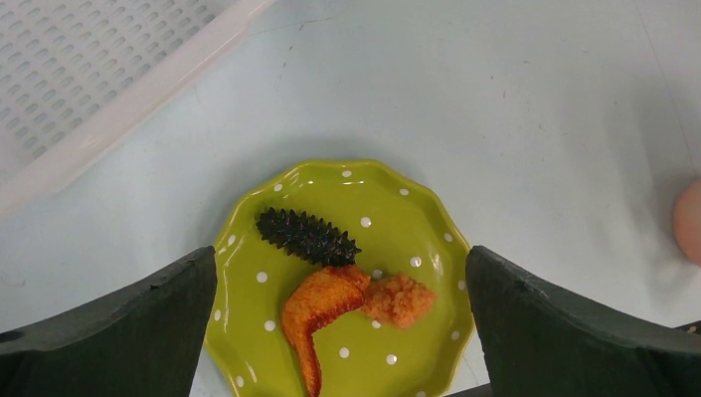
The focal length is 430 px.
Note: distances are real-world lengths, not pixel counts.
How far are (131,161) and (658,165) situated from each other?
0.429m

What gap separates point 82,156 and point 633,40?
0.438m

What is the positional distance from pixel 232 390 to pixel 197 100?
0.689 ft

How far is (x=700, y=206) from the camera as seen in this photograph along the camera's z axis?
0.336 m

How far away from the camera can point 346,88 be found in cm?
34.1

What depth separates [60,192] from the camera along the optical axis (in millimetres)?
305

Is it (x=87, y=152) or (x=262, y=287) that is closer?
(x=87, y=152)

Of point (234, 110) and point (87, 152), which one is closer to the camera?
point (87, 152)

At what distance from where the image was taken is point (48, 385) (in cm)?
6.5

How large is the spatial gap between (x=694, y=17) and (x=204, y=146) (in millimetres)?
445

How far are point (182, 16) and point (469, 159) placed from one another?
251 millimetres

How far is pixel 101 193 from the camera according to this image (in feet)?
1.010

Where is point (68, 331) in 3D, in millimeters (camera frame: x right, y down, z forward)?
(-52, 25, 77)

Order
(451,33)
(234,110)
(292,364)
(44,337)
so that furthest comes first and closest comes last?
(451,33) → (234,110) → (292,364) → (44,337)

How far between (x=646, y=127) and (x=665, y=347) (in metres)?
0.381

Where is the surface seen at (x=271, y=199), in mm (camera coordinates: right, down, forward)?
(-57, 1, 307)

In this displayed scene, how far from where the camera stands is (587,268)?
34.7 cm

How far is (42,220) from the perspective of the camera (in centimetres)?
30.1

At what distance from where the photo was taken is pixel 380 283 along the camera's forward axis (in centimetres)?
29.8

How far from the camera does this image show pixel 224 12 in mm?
233

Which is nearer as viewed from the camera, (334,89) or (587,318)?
(587,318)

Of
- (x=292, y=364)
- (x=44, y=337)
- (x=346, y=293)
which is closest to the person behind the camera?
(x=44, y=337)

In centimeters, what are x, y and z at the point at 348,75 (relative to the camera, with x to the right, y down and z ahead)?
(-0.2, -9.8, 34.3)
